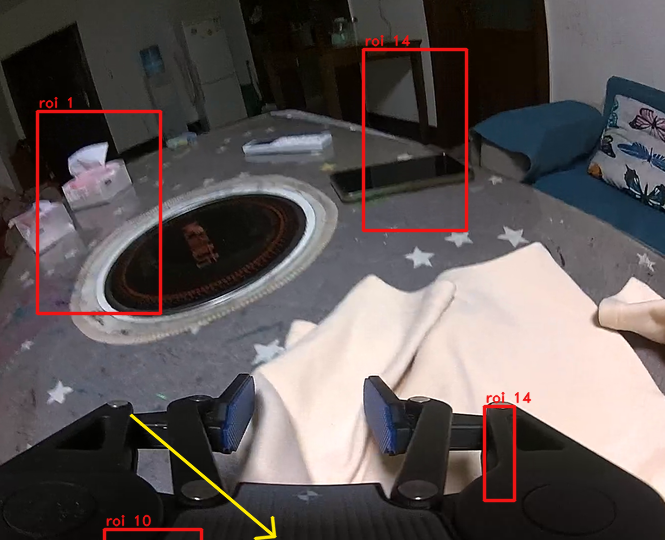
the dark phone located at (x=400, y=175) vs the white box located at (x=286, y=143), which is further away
Farther: the white box

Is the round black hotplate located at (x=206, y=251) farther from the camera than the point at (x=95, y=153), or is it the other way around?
The point at (x=95, y=153) is more distant.

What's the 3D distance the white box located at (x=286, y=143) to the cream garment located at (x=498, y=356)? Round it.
Roughly 20 inches.

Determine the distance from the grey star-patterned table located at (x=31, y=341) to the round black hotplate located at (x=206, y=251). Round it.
That's roughly 9 inches.

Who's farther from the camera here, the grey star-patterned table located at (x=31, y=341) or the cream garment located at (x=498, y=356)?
The grey star-patterned table is more distant.

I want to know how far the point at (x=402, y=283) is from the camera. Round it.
Roughly 11 inches from the viewpoint.

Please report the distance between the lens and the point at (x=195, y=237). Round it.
I'd say 16 inches.

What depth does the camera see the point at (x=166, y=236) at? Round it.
About 17 inches.

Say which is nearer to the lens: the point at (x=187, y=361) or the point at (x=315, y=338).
It's the point at (x=315, y=338).

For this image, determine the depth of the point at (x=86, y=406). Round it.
8 inches from the camera.

